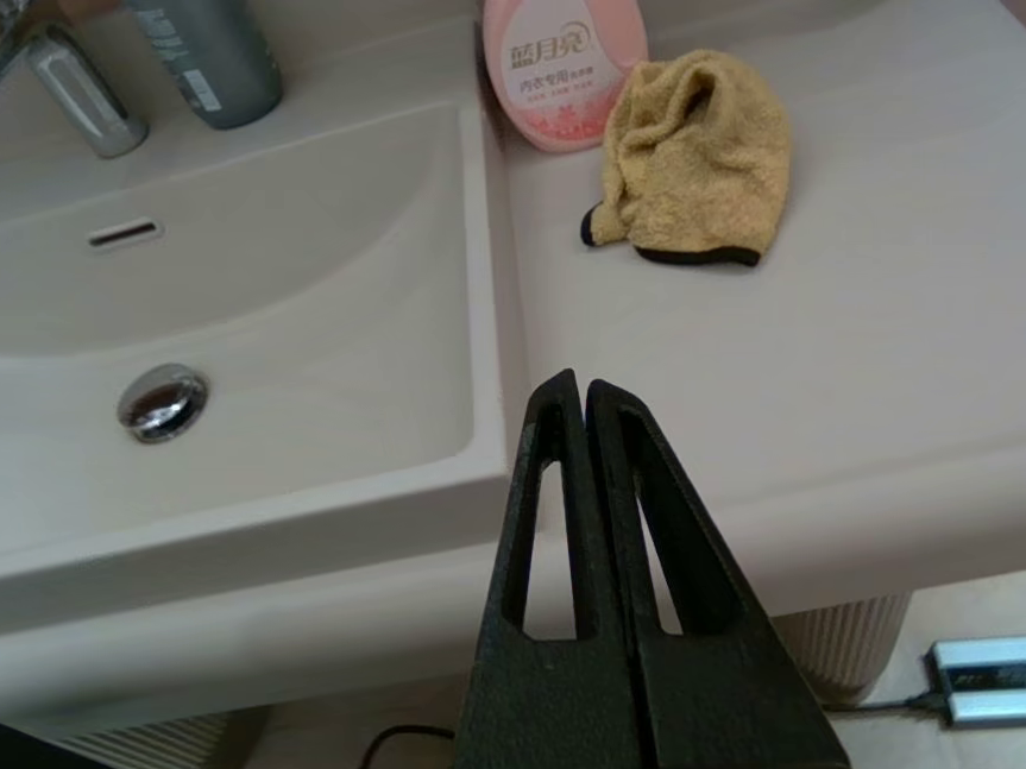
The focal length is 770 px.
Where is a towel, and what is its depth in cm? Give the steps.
Location: (698, 126)
Edges: (604, 136), (788, 181)
Size in the image = √((788 − 604)² + (181 − 136)²) = 189 px
True size ≈ 12.4 cm
Depth = focal length × true size / size in the image = 770 × 12.4 / 189 = 50.5 cm
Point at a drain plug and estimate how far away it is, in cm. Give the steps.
Location: (164, 399)
Edges: (131, 435), (194, 371)
Size in the image = √((194 − 131)² + (435 − 371)²) = 90 px
True size ≈ 6.7 cm
Depth = focal length × true size / size in the image = 770 × 6.7 / 90 = 57.3 cm
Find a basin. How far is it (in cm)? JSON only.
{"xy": [275, 257], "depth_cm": 61.1}
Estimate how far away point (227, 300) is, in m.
0.631
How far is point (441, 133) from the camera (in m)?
0.554
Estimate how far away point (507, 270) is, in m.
0.471
